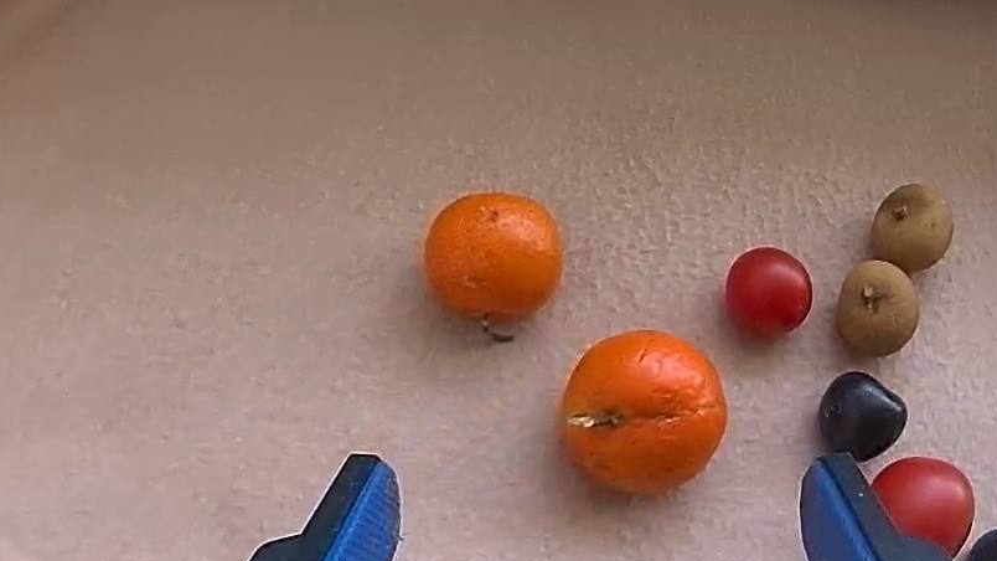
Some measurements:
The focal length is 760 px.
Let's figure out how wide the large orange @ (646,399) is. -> Around 0.038 m
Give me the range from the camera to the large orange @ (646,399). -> Around 0.171 m
